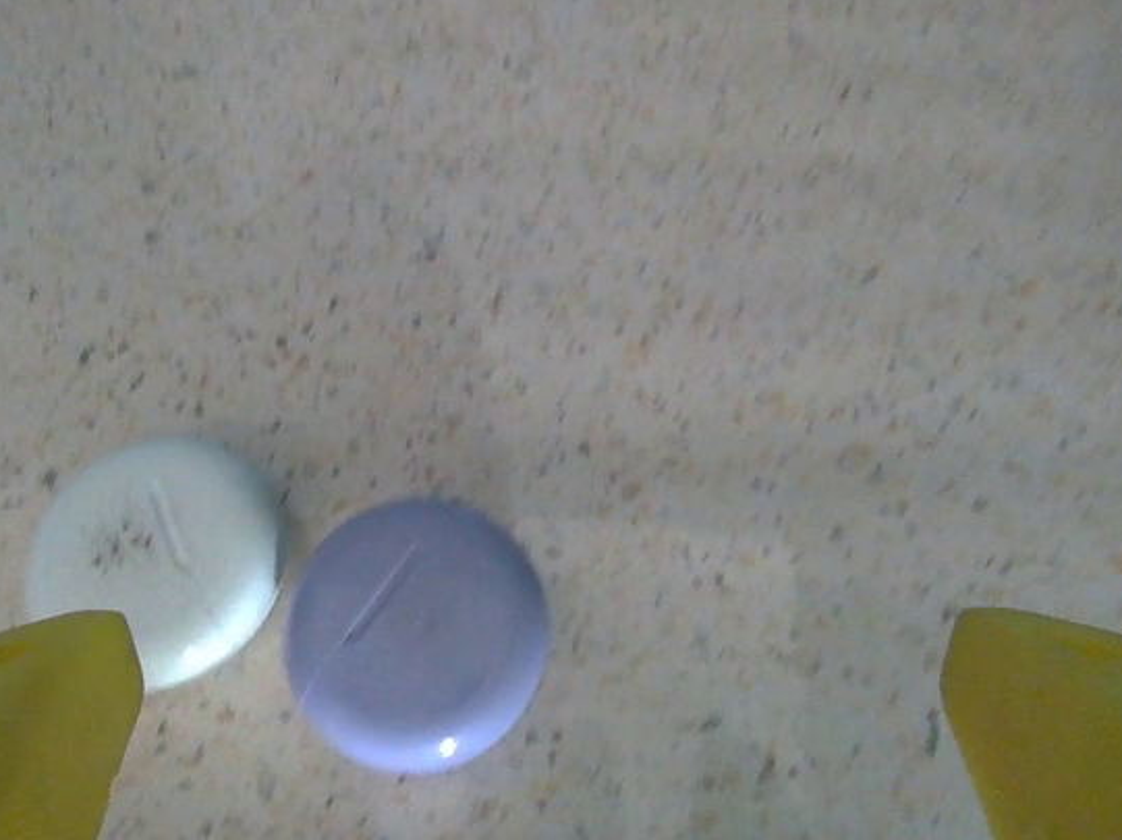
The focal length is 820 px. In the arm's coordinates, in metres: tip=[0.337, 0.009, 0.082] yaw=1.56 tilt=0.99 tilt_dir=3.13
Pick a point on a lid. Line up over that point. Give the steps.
Lid: at (419, 627)
Going straight down, the gripper lands at: (536, 712)
Offset right in the image: about -0.020 m
Offset up in the image: about 0.013 m
Image right, in the arm's axes = (cos(yaw), sin(yaw)) = (cos(1.56), sin(1.56)) = (0.011, 1.000)
Image up, in the arm's axes = (-sin(yaw), cos(yaw)) = (-1.000, 0.011)
Move = offset right * image right + offset up * image up = -0.020 * (0.011, 1.000) + 0.013 * (-1.000, 0.011) = (-0.013, -0.020) m
New position = tip + move = (0.337, 0.009) + (-0.013, -0.020) = (0.324, -0.011) m
Distance to move = sqrt((-0.013)^2 + (-0.020)^2) = 0.024 m
Lined up already (within 0.02 m)? 0.024 >= 0.02, so no
